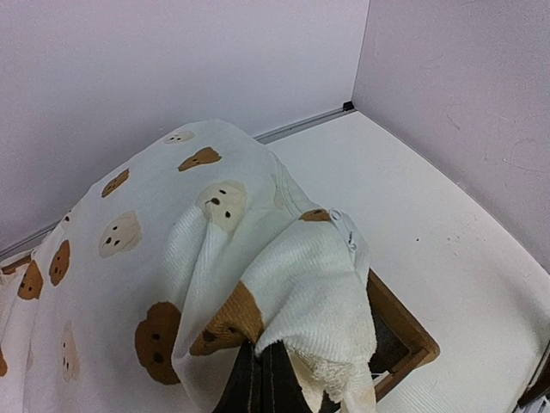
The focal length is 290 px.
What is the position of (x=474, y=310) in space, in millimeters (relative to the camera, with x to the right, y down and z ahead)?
(346, 181, 378)

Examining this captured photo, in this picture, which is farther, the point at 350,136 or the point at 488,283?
the point at 350,136

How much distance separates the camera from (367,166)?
1.977 ft

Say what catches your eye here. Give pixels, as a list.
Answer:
- cloth (216, 259)

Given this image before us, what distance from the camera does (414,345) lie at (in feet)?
0.883

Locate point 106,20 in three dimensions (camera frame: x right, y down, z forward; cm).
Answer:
(-23.9, -26.9, 33.1)

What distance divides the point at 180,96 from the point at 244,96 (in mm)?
143

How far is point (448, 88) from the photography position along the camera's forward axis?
519mm

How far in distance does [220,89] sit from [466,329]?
61.5 cm

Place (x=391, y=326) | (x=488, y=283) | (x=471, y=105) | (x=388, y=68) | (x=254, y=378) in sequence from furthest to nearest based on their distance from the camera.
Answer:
(x=388, y=68)
(x=471, y=105)
(x=488, y=283)
(x=391, y=326)
(x=254, y=378)

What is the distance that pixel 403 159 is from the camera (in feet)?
2.040

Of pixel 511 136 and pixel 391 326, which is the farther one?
pixel 511 136

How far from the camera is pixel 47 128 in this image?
378 mm

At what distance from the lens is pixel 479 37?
1.313 ft

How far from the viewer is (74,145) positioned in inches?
16.89

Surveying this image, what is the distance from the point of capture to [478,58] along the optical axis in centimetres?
42.6

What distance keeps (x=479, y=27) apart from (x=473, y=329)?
0.549m

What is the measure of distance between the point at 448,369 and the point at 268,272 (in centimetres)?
40.5
